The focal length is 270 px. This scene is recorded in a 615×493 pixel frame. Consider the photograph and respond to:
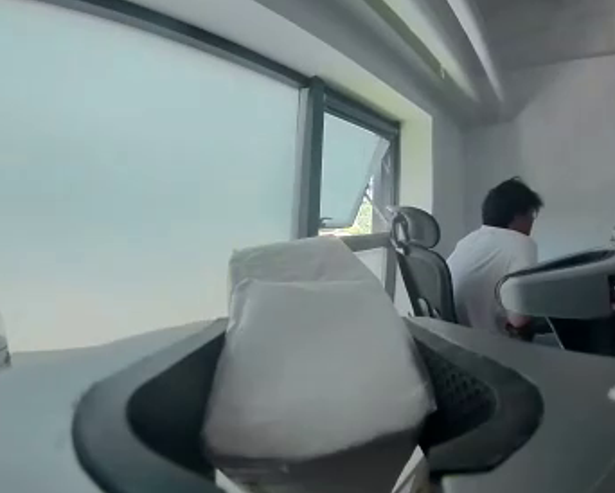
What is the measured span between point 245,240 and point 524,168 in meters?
2.431

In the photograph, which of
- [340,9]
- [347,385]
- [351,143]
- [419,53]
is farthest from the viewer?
[351,143]

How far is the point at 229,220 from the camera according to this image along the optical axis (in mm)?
1116

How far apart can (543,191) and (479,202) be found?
601 mm

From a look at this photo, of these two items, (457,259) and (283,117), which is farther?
(283,117)

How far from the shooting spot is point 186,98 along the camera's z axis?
0.885 metres

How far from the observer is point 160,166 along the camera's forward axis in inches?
34.59

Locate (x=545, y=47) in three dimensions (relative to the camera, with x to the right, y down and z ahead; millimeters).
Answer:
(2226, -1718, 1551)

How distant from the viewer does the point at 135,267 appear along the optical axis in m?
0.878

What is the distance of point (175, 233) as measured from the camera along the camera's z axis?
0.961m

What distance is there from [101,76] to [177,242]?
0.642m

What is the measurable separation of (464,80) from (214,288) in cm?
188.8

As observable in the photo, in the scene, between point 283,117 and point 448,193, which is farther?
point 448,193

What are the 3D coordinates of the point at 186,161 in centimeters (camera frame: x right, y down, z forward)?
(-46.1, -30.9, 93.9)

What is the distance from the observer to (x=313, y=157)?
1.272 meters

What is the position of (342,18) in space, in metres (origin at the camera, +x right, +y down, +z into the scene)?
(0.151, -0.984, 0.918)

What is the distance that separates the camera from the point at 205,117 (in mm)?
959

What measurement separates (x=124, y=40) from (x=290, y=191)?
962 millimetres

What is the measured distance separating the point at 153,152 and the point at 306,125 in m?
0.735

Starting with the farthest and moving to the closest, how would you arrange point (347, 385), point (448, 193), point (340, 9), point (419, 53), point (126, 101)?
point (448, 193) > point (419, 53) > point (340, 9) > point (126, 101) > point (347, 385)

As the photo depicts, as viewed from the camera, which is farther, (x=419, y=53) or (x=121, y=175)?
(x=419, y=53)

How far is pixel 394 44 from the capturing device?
1.141 meters

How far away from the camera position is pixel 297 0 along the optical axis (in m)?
0.744
